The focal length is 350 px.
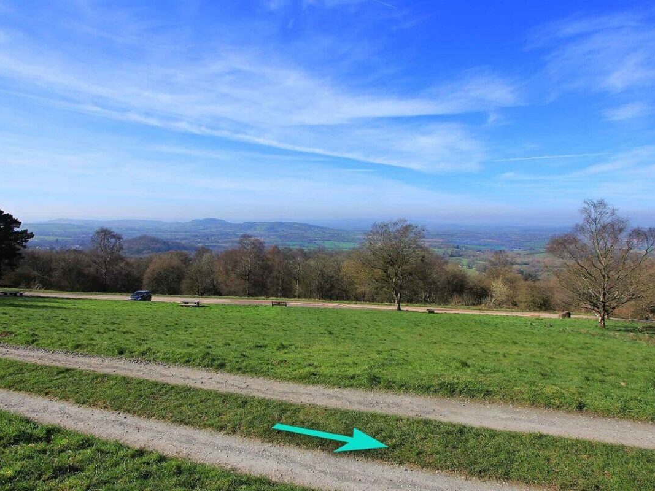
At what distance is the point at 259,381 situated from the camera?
10.1 metres

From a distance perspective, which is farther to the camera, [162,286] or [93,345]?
[162,286]

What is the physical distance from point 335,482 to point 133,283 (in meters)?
60.7

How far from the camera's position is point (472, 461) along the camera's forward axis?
21.9 feet

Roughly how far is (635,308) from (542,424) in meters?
38.8

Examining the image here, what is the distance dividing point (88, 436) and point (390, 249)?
108 ft

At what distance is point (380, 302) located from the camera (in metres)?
52.0

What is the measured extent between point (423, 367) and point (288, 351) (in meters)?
4.94

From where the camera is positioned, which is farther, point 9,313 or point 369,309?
point 369,309

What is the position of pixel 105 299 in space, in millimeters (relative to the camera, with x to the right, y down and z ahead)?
(-22902, 5574, 35780)

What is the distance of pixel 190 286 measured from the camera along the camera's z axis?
5770cm

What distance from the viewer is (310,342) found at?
1598 cm

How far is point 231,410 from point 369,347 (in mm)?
8248

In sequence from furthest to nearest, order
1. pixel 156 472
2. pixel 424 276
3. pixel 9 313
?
pixel 424 276 → pixel 9 313 → pixel 156 472

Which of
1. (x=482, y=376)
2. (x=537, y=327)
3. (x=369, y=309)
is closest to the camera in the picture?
(x=482, y=376)

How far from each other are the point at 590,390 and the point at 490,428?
4218mm

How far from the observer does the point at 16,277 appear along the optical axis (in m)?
51.0

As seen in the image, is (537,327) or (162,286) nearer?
(537,327)

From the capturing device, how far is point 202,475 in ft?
19.3

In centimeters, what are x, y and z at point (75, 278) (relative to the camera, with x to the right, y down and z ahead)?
(-3965, 530, 5429)

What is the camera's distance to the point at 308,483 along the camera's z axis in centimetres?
595

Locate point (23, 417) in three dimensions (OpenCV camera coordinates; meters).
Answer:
(-6.59, 3.72, 7.45)

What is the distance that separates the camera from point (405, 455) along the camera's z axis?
681cm
